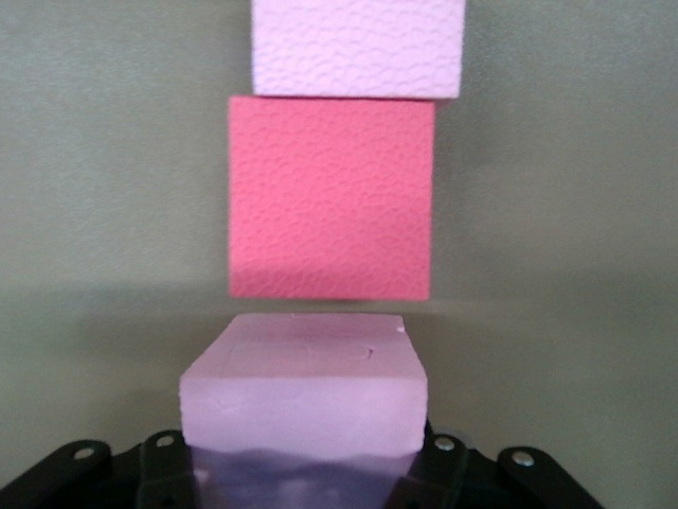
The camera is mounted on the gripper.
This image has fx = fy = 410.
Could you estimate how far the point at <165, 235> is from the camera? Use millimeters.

186mm

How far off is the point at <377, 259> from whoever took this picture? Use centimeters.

12.5cm

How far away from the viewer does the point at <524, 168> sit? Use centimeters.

18.0cm

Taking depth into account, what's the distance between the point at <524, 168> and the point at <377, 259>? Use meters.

0.098m

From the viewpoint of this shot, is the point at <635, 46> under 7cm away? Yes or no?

no

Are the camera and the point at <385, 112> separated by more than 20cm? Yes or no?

no

